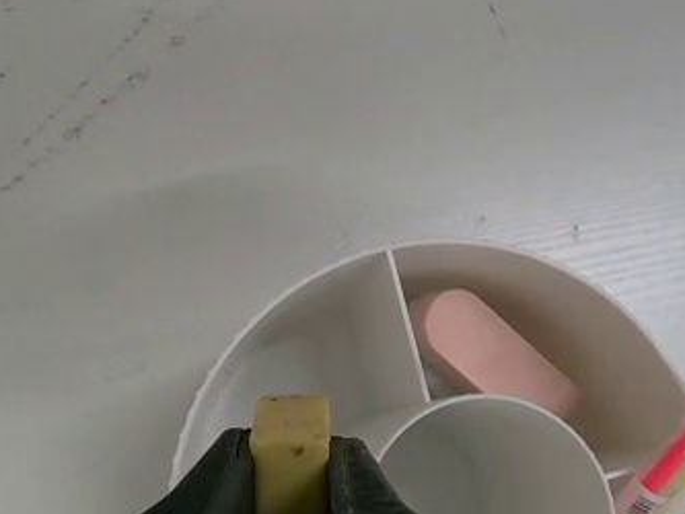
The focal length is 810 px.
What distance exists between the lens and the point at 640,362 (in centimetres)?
22.3

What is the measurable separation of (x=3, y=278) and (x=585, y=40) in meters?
0.25

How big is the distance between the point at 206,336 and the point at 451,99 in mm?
136

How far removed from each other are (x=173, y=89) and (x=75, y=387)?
119mm

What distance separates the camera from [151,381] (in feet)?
0.95

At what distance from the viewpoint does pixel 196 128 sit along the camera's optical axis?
314 mm

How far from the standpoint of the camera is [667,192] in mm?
338

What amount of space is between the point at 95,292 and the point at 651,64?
24.5cm

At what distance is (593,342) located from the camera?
23.3cm

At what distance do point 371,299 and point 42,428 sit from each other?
13.6 cm

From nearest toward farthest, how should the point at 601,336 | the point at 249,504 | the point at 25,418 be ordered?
the point at 249,504 → the point at 601,336 → the point at 25,418

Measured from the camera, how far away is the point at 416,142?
1.070 ft

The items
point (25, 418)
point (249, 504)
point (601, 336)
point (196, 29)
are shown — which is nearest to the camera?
point (249, 504)

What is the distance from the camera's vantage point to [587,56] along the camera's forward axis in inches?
13.66

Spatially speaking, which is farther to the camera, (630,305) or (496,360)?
(630,305)

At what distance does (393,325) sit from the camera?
0.21 metres

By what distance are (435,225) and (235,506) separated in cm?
22.6

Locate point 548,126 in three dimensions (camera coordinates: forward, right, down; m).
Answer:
(0.337, 0.083, -0.052)

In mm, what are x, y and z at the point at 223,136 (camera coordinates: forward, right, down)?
(314, -46, -45)

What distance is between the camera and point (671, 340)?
0.32m

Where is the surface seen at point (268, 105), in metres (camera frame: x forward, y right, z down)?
(0.320, -0.029, -0.057)

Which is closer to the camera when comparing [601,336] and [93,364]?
[601,336]
